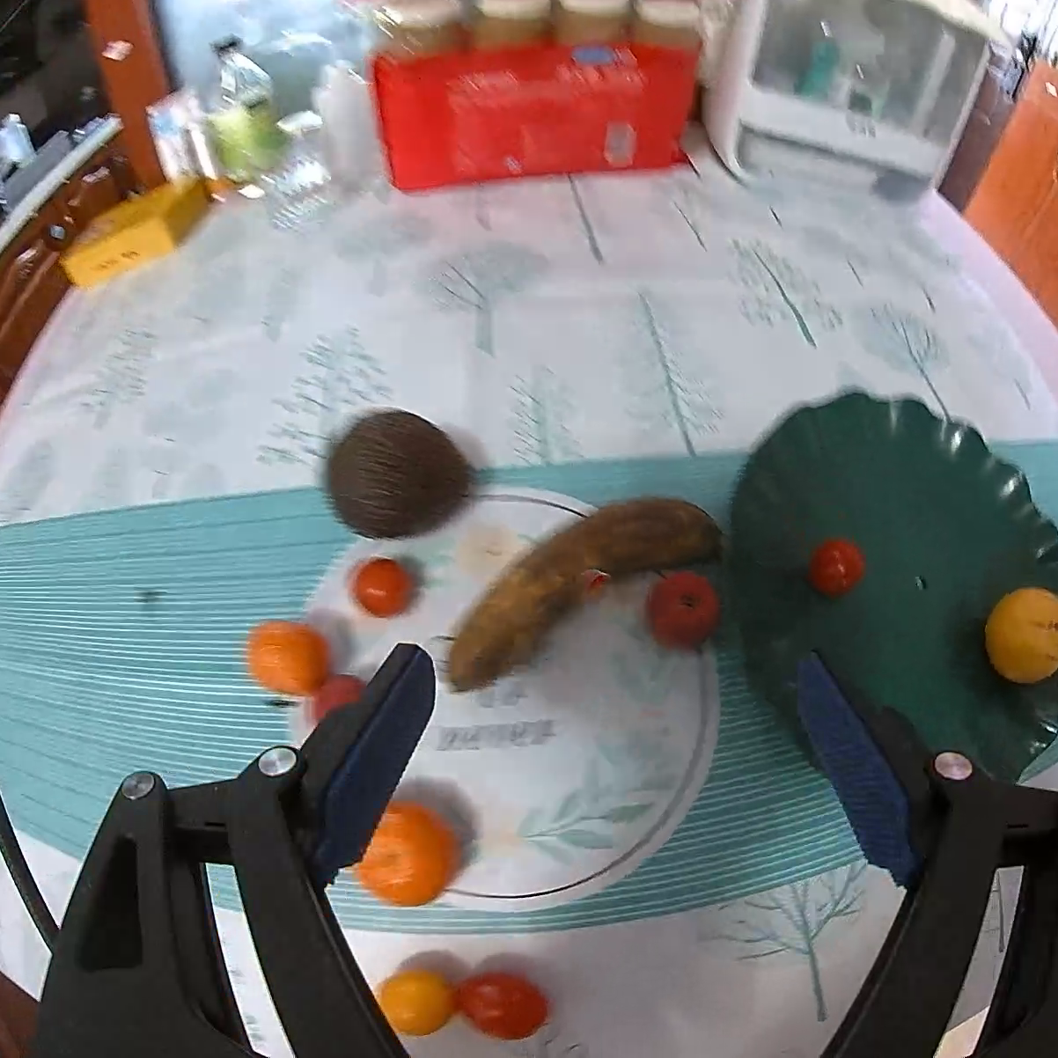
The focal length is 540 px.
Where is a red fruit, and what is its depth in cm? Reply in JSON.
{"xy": [684, 608], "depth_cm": 22.9}
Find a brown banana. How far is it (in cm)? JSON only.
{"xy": [576, 575], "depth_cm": 22.7}
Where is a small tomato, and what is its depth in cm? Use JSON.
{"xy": [381, 587], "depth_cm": 22.5}
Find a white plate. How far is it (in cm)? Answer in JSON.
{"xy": [613, 759], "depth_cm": 21.9}
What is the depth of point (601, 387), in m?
0.318
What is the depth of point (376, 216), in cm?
40.2
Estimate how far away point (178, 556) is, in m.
0.240
